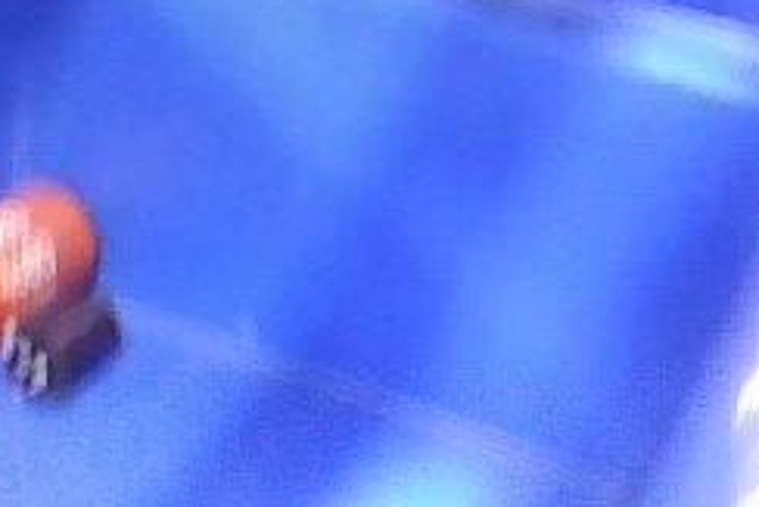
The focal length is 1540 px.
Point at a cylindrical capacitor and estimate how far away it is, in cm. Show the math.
Pixel: (54, 346)
Edge pixels: (7, 366), (119, 327)
Size in the image = sqrt((119 - 7)**2 + (366 - 327)**2) = 119 px
Actual size ~ 4.5 cm
Depth = focal length * actual size / size in the image = 1540 * 4.5 / 119 = 58.2 cm
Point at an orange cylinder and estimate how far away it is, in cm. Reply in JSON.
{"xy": [17, 253], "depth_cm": 56.9}
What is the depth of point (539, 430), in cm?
56.3
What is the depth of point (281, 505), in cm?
51.5
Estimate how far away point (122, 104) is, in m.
0.580
